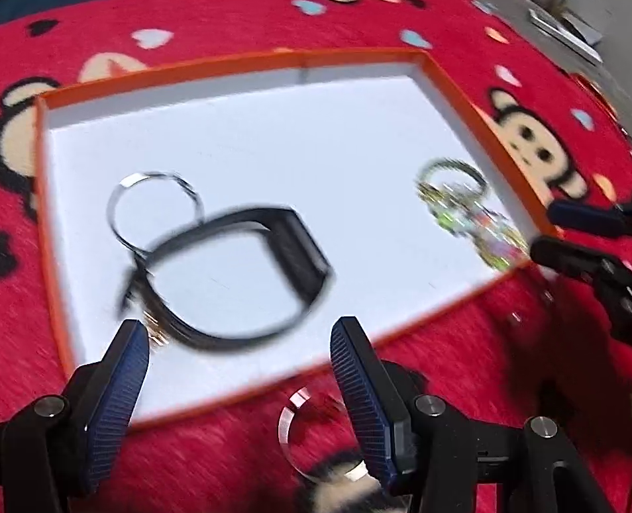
**Question:** What is the true 3D distance from the point at (572, 370) to the point at (397, 75)? In centimeters, please. Roughly is fine.
**Answer:** That's roughly 27 cm.

**Question:** Give me the depth of the point at (397, 75). In centimeters, please. Roughly is fine.
**Answer:** Somewhere near 32 cm.

**Question:** Is the camera closer to the point at (519, 230) than to the point at (75, 454)?
**Answer:** no

**Question:** Distance of the point at (471, 75) from camera < 80 cm?
**Answer:** yes

